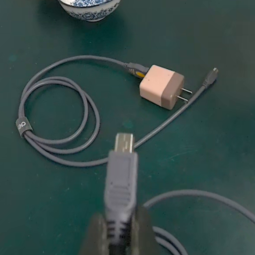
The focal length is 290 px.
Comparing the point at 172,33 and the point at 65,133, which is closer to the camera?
the point at 65,133

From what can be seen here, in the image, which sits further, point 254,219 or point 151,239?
point 254,219

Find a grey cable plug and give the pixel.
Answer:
(121, 176)

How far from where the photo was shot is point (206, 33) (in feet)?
1.446

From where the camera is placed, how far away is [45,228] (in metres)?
0.323

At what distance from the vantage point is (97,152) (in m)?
0.360

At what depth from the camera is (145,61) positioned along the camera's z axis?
42.4cm

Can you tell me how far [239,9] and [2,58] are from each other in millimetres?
388

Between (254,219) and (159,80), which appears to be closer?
(254,219)

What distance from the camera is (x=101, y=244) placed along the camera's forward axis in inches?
3.38

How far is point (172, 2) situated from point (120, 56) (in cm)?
14.5

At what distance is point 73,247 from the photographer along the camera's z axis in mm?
313

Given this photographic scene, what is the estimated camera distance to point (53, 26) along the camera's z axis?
480 millimetres

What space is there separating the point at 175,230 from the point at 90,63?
23.7 centimetres

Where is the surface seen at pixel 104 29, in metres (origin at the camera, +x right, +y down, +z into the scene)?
(-0.038, -0.153, 0.466)

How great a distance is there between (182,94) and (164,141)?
69 mm

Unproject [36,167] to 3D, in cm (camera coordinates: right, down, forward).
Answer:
(-10.9, 4.1, 35.7)

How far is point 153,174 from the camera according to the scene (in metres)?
0.343
